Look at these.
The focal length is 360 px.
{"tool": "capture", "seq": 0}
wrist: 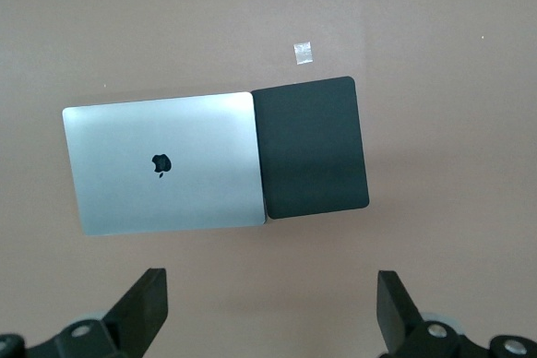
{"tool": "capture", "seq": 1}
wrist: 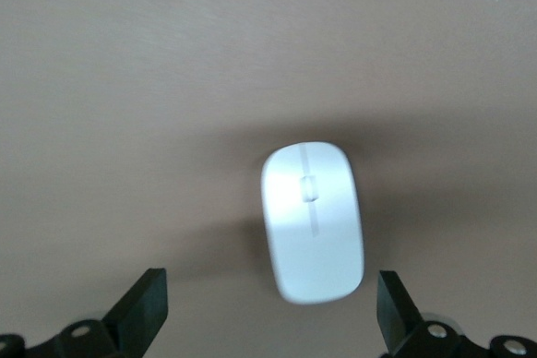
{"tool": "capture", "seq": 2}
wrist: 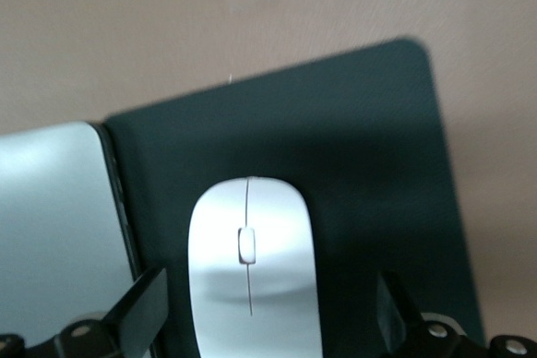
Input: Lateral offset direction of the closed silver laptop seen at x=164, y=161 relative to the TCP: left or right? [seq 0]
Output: left
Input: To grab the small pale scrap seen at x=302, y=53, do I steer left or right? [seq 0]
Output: right
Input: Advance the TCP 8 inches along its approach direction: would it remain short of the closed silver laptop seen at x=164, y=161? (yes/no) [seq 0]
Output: Yes.
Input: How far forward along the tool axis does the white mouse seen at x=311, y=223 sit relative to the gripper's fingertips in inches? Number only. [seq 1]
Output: 1.9
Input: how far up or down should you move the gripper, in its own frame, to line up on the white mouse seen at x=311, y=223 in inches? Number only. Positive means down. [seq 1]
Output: -0.4
